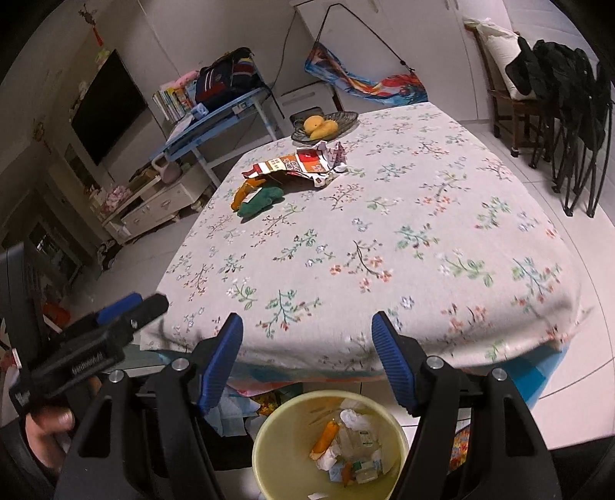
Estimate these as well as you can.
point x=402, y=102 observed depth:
934 millimetres
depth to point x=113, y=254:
2199 millimetres
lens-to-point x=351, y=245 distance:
211 millimetres
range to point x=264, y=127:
1354 millimetres
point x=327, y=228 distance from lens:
243 millimetres
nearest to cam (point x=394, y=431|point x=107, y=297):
point x=394, y=431
